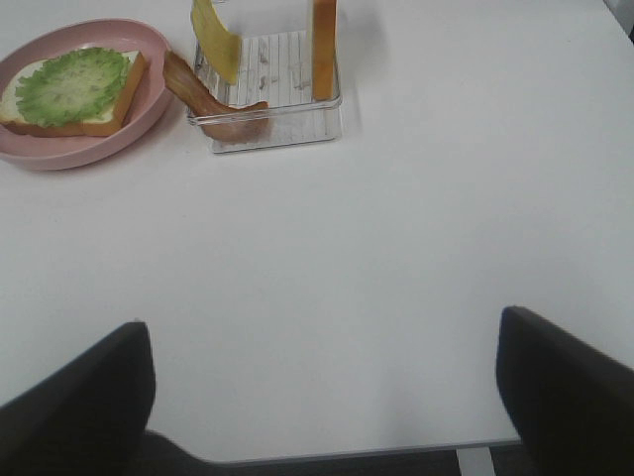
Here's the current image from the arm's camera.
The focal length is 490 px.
Prompt: The point at (294, 160) and the point at (264, 354): which is further from the camera?
A: the point at (264, 354)
B: the point at (294, 160)
Response: B

Prompt: What's the camera's distance to the point at (133, 398)?
A: 0.107 m
B: 0.204 m
Response: A

Prompt: quick check: the point at (453, 76) or the point at (501, 218) closer to cam?
A: the point at (453, 76)
B: the point at (501, 218)
Response: B

